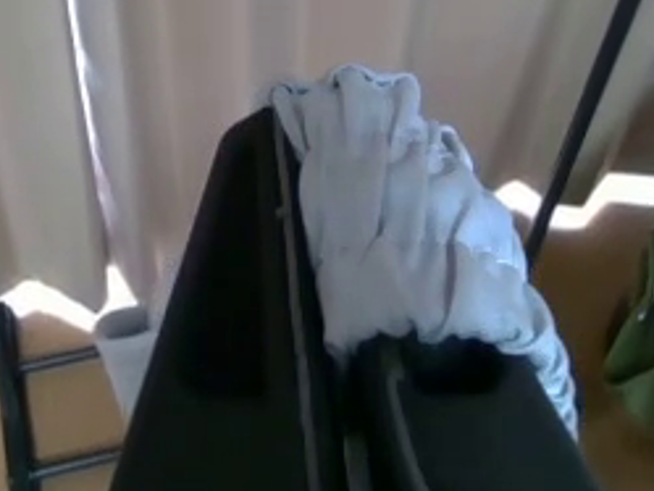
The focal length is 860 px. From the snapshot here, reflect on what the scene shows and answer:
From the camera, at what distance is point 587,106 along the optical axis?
1.025 m

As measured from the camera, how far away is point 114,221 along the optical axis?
1158 mm

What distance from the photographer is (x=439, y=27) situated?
1108 mm

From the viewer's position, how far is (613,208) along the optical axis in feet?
5.014

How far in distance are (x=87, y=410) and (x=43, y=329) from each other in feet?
0.519

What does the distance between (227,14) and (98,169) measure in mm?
270

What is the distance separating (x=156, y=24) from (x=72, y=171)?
0.734 feet

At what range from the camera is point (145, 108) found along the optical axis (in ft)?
3.424

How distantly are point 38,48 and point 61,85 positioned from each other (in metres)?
0.054

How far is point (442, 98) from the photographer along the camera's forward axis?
3.970ft

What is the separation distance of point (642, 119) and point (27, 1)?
96.7 cm

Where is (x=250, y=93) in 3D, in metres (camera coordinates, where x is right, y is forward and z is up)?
(-0.095, 1.054, 0.190)

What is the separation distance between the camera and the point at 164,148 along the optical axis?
1121 mm

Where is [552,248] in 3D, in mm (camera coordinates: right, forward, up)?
(368, 1465, -1)

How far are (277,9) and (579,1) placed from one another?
1.367ft

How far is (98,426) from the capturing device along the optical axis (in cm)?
119.9

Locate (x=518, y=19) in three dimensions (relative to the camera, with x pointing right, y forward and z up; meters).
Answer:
(0.249, 1.136, 0.298)

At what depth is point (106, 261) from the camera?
1227 millimetres
